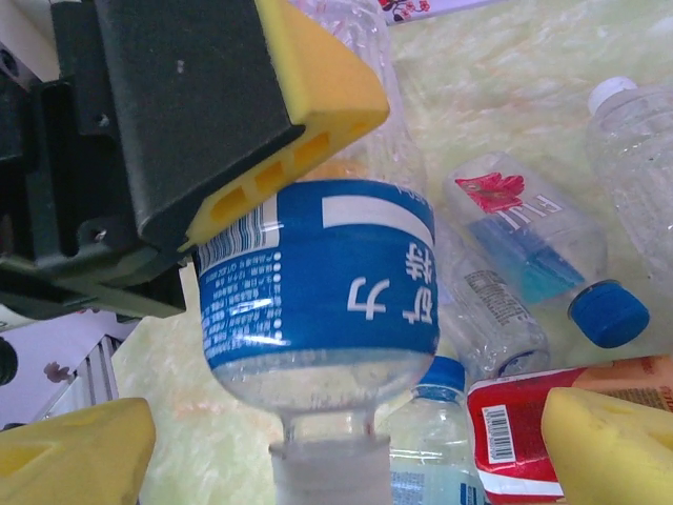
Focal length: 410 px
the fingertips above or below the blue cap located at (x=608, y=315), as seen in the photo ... below
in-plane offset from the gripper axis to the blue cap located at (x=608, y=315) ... right by 13.2 centimeters; down by 4.1 centimeters
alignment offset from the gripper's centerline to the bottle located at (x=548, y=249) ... right by 11.4 centimeters; down by 2.1 centimeters
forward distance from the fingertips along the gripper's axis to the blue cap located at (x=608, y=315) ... 10.2 centimeters
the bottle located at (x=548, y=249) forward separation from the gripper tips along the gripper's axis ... 13.8 centimeters
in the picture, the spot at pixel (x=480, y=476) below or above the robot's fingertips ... below
